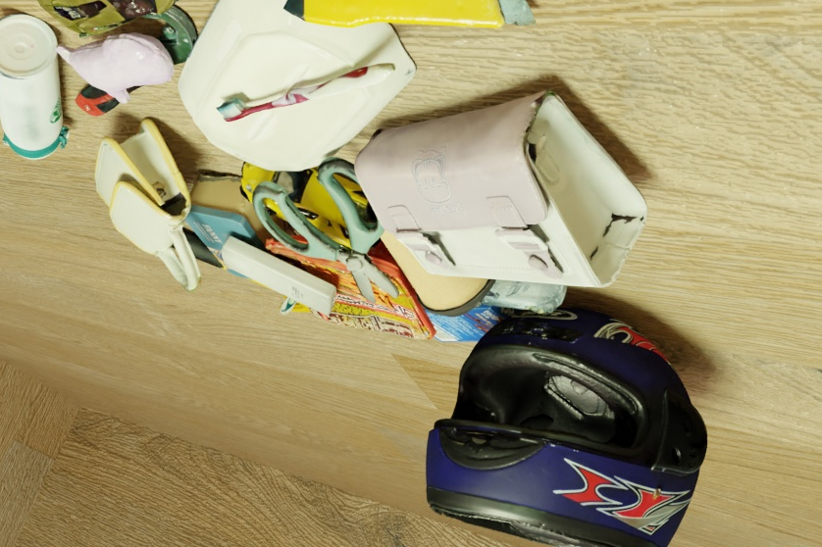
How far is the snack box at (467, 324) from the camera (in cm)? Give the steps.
Opposite edges: (430, 321), (507, 313)
True span across the line of sight ≈ 9.3 cm
Span in pixels = √((507 - 430)² + (321 - 313)²) = 77 px
Focal length ≈ 900 px
Depth = focal length · true span / span in pixels = 900 · 9.3 / 77 = 108.7 cm
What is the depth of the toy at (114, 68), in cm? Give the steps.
Opposite edges: (56, 48), (173, 73)
True span across the line of sight ≈ 10.4 cm
Span in pixels = √((173 - 56)² + (73 - 48)²) = 120 px
Depth = focal length · true span / span in pixels = 900 · 10.4 / 120 = 78.0 cm
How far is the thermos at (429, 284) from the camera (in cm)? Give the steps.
Opposite edges: (381, 238), (489, 289)
True span across the line of sight ≈ 11.5 cm
Span in pixels = √((489 - 381)² + (289 - 238)²) = 119 px
Depth = focal length · true span / span in pixels = 900 · 11.5 / 119 = 87.0 cm
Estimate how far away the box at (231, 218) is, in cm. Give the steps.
Opposite edges: (227, 173), (227, 268)
True span across the line of sight ≈ 11.1 cm
Span in pixels = 268 - 173 = 95 px
Depth = focal length · true span / span in pixels = 900 · 11.1 / 95 = 105.2 cm
